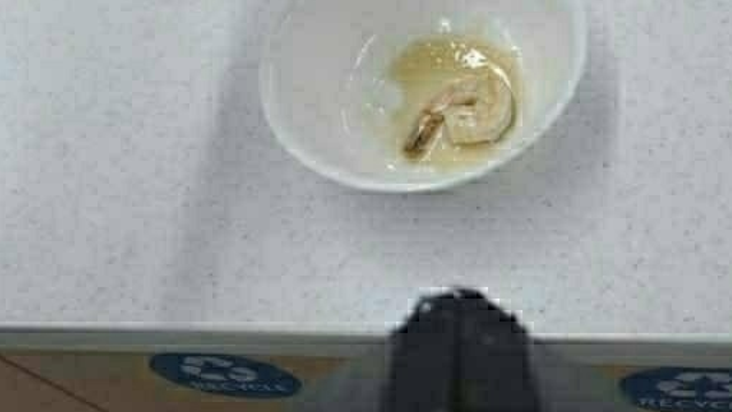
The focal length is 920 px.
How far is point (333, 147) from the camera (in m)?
0.43
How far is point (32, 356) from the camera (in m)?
0.57
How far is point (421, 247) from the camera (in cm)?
42.3
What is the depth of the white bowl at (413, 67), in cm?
41.9
